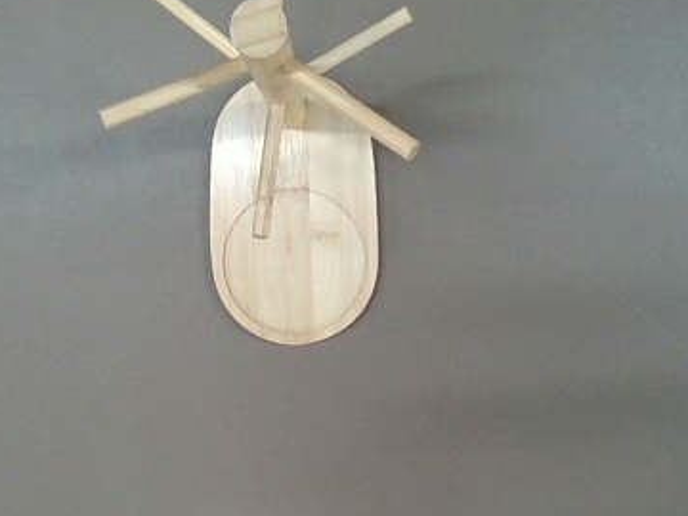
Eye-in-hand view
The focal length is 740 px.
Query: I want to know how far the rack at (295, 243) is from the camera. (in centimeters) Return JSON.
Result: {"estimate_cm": 61.9}
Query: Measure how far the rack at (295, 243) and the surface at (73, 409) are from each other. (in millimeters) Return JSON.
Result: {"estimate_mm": 246}
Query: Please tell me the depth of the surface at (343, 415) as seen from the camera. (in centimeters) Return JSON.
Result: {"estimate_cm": 63.7}
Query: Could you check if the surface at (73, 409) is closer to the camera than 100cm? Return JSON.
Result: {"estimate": true}
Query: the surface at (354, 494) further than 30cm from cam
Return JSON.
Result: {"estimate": true}
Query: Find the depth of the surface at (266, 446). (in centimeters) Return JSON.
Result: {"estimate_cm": 63.7}
